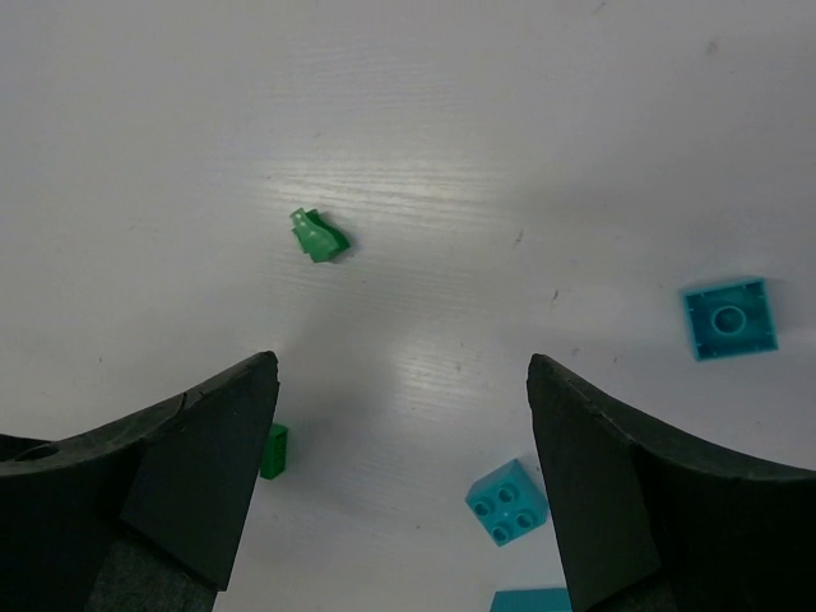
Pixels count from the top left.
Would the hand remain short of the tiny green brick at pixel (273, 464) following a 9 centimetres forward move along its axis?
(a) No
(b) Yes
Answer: a
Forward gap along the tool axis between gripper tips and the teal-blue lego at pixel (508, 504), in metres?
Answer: 0.005 metres
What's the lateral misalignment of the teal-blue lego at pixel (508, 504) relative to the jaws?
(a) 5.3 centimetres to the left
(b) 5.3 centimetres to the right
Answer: b
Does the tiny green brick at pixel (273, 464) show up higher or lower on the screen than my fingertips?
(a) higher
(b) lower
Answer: b
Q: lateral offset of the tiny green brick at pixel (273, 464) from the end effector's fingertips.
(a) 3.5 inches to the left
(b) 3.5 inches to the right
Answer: a
